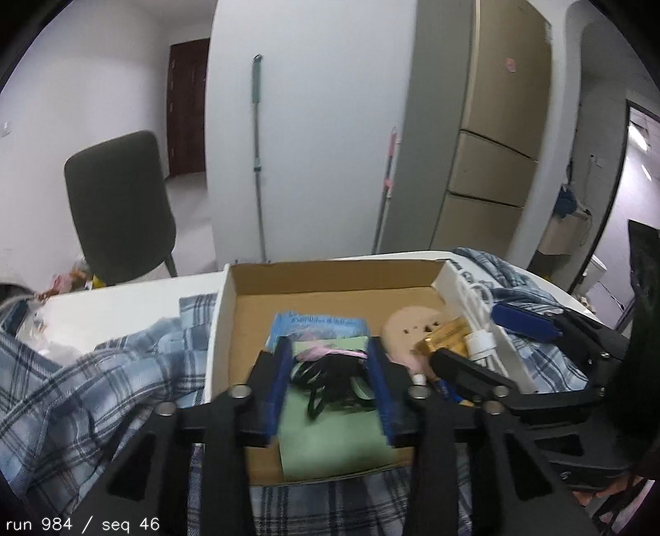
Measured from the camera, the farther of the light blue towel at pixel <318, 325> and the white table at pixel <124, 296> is the white table.
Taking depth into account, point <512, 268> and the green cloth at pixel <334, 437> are 405 mm apart.
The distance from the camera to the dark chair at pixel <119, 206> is 591 mm.
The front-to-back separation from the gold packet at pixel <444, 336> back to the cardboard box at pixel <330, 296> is 80 mm.
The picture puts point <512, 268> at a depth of 357 mm.
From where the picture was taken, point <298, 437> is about 127 mm away.
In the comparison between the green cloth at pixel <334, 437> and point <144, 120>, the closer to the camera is the green cloth at pixel <334, 437>.
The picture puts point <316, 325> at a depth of 188 mm.
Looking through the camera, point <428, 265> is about 272 mm away.
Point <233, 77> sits 790 mm from the camera.
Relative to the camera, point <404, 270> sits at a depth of 270 mm.
